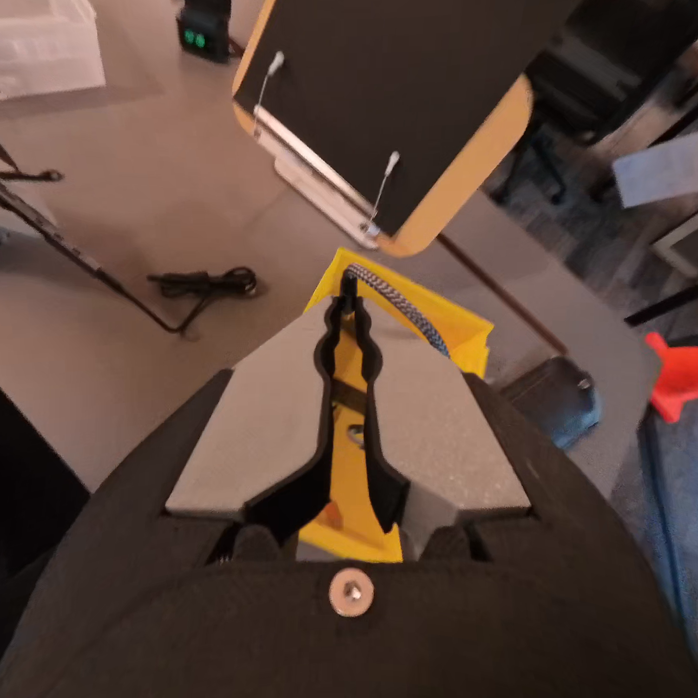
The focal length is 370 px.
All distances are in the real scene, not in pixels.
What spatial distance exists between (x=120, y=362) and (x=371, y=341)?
0.413m

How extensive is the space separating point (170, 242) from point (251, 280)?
0.123m

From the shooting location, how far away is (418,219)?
1.524 feet

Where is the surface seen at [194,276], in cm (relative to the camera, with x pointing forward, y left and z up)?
(46.1, 19.3, 9.1)

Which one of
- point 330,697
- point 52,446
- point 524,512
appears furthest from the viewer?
point 52,446

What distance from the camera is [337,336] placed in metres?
0.123

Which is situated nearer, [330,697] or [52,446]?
[330,697]

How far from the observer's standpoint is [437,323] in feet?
1.561

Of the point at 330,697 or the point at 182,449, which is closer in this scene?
the point at 330,697

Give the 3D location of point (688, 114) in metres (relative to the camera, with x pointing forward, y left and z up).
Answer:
(1.853, -1.722, 1.196)

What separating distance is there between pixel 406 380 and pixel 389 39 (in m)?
0.472

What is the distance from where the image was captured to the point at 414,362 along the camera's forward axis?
0.098m

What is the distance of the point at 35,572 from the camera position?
0.391 m

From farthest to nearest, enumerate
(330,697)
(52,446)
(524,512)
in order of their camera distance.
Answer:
(52,446) > (524,512) > (330,697)

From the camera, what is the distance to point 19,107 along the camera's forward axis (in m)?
0.502

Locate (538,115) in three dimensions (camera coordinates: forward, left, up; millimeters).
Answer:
(1660, -858, 1069)

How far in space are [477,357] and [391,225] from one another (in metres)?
0.199

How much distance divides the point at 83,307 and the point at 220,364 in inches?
6.59

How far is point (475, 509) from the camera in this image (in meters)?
0.065

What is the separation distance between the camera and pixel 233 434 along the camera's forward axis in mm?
78

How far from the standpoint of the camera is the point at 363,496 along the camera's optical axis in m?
0.442
